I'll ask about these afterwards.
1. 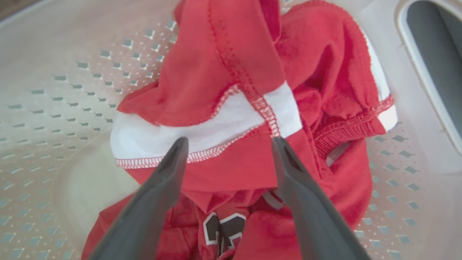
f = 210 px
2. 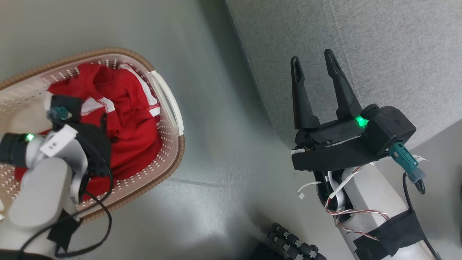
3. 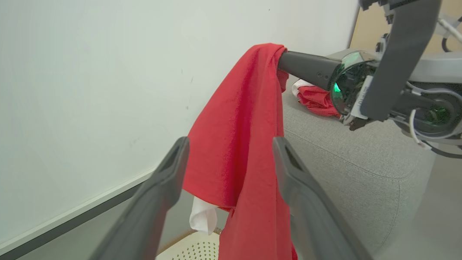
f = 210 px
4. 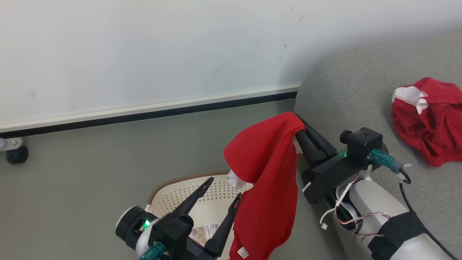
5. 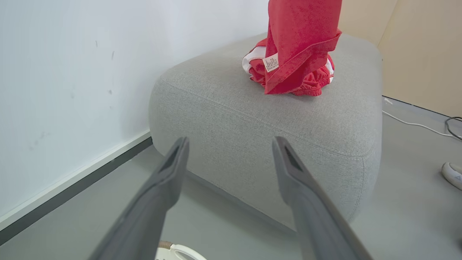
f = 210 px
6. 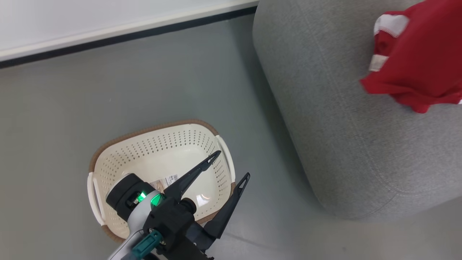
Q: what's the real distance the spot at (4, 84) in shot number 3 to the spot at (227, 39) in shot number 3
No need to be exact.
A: Straight line: 60 centimeters.
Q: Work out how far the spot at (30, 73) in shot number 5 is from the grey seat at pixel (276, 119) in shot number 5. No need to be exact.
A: 49 centimeters
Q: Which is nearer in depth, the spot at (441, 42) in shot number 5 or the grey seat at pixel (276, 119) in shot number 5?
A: It's the grey seat at pixel (276, 119) in shot number 5.
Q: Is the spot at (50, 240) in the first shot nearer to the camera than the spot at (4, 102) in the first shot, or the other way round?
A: Closer: the spot at (4, 102) in the first shot
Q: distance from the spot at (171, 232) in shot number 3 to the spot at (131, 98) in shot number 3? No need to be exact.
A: approx 40 centimeters
